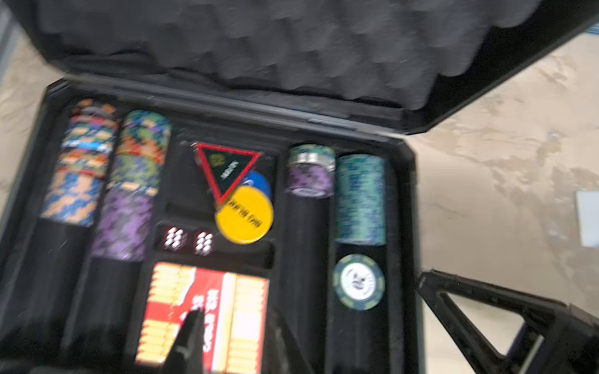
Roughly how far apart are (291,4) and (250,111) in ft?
0.338

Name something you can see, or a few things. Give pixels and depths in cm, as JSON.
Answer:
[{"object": "open black case", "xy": [410, 230], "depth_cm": 29.9}]

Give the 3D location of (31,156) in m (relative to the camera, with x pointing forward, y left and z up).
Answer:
(0.220, 0.201, 0.020)

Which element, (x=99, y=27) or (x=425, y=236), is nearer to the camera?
(x=99, y=27)

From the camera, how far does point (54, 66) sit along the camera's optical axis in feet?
0.711

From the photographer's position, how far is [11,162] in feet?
0.851

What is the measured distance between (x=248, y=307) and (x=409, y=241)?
138 millimetres

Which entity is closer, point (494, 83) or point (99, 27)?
point (99, 27)

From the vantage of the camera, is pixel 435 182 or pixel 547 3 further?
pixel 435 182

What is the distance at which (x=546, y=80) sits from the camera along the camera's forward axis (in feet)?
1.381

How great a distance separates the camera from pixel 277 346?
0.088 meters

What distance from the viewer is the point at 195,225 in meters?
0.275

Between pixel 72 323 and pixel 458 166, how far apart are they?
0.371 m

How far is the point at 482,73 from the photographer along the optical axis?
0.736 feet

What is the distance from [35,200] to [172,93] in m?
0.130

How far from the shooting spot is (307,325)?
0.290 m

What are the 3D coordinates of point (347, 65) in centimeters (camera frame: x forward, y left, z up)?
(22.9, -3.2, 7.9)

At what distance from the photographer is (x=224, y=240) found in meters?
0.281
